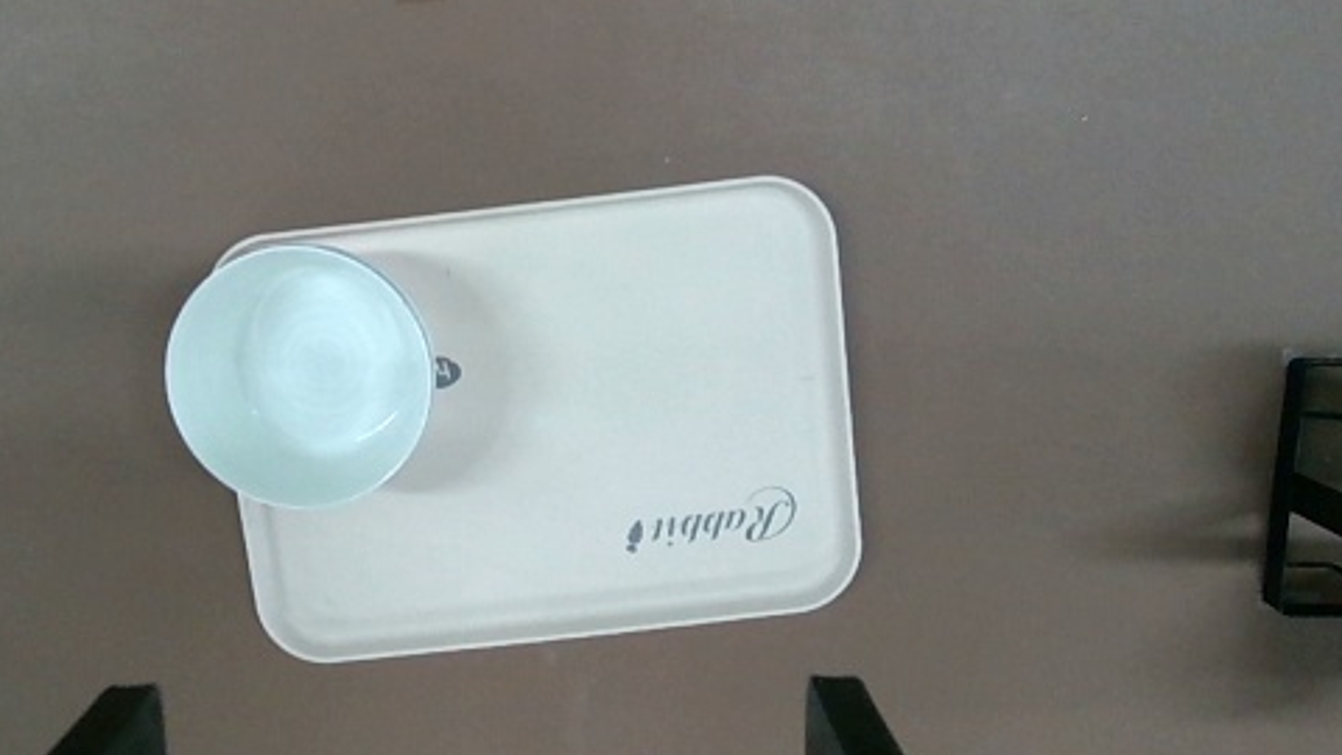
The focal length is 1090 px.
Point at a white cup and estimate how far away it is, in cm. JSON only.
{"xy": [306, 370], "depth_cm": 52.2}
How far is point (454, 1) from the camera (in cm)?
51.4
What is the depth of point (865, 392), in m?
0.538
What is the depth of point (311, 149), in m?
0.525
